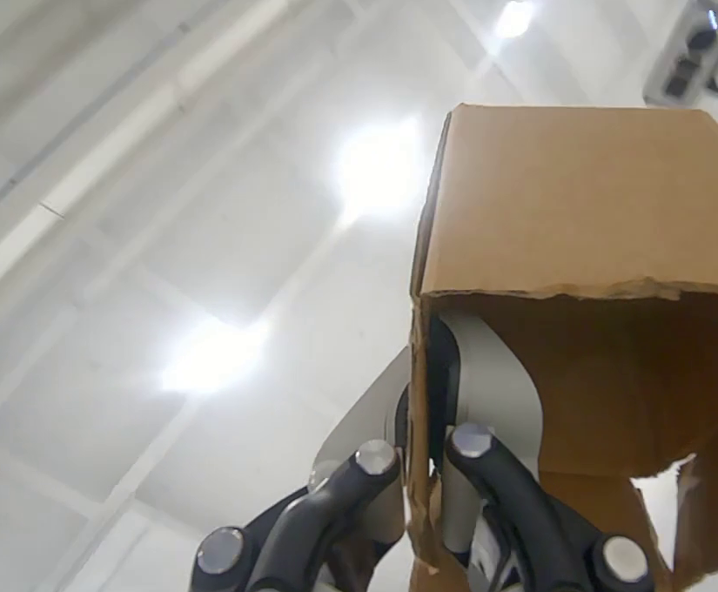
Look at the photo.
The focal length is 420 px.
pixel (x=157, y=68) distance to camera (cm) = 345
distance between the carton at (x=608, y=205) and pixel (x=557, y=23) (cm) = 517
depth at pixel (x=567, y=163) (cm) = 11
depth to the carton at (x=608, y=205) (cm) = 9
